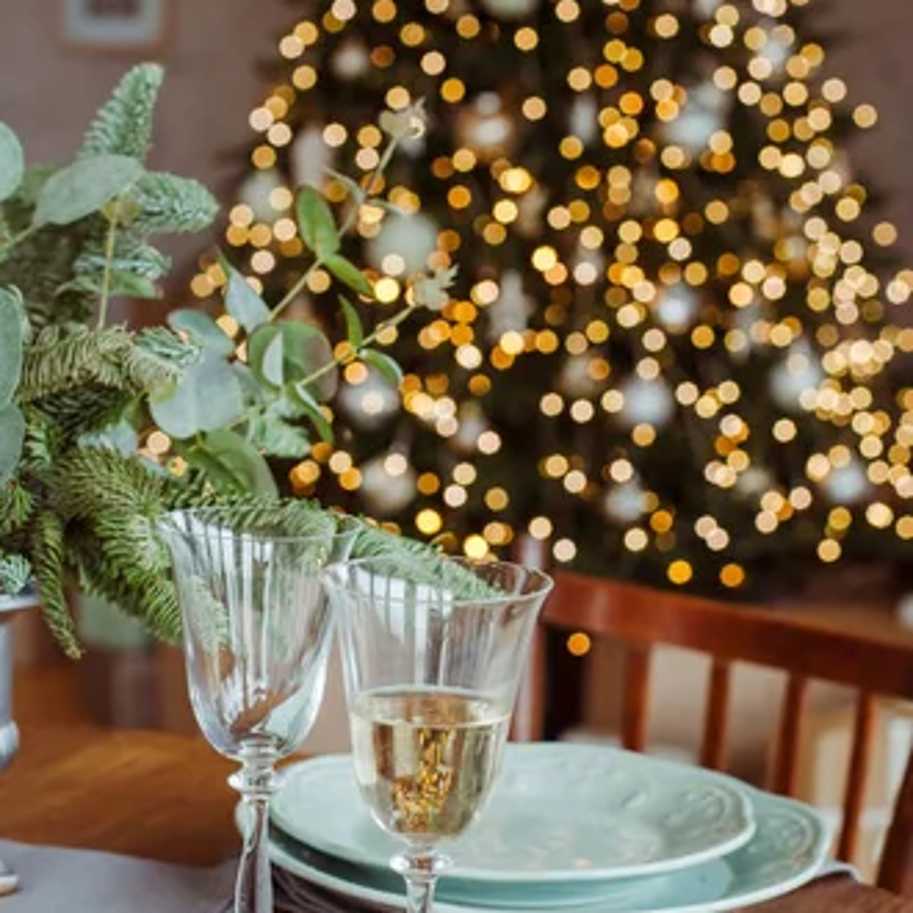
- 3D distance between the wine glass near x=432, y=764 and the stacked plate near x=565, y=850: 0.30m.
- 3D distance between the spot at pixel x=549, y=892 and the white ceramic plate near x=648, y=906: 0.05m.
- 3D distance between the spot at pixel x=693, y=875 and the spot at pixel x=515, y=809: 0.13m.
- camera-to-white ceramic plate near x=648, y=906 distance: 1.34m.
